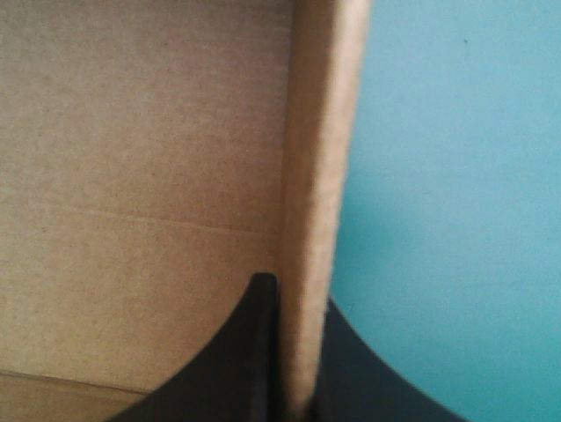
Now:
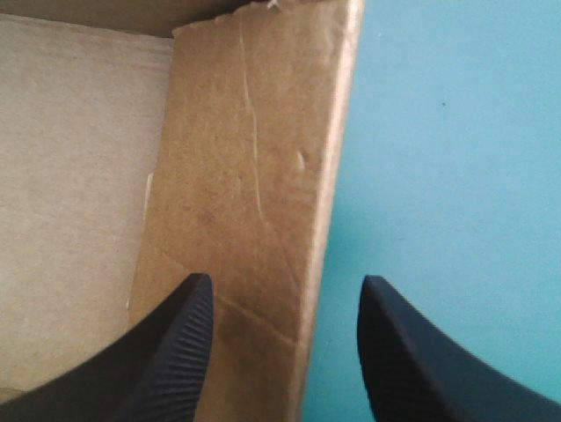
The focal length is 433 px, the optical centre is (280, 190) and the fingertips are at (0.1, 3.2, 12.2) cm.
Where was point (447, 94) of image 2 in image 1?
[469, 30]
